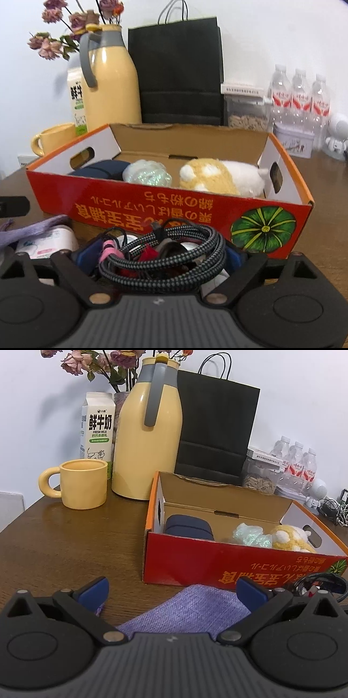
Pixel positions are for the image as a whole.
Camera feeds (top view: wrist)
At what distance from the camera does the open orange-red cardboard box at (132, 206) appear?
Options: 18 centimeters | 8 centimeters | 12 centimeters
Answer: 18 centimeters
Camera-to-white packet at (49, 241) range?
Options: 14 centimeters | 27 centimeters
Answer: 14 centimeters
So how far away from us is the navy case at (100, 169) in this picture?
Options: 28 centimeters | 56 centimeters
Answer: 28 centimeters
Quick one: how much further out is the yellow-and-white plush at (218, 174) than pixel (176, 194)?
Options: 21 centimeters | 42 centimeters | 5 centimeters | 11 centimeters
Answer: 5 centimeters
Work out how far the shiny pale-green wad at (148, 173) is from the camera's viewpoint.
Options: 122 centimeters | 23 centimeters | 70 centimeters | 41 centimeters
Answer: 23 centimeters
